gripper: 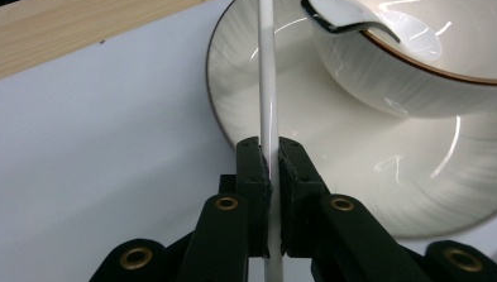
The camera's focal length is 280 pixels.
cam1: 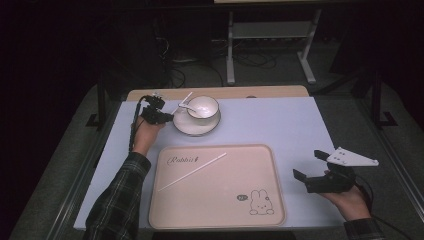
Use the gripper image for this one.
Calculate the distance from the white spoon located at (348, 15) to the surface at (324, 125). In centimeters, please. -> 8.3 centimeters
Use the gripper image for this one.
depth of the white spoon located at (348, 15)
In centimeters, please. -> 9.0 centimeters
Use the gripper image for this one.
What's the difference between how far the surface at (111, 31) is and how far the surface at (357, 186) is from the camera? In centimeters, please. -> 6.7 centimeters
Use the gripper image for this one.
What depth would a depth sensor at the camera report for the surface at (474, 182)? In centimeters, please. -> 14.3 centimeters
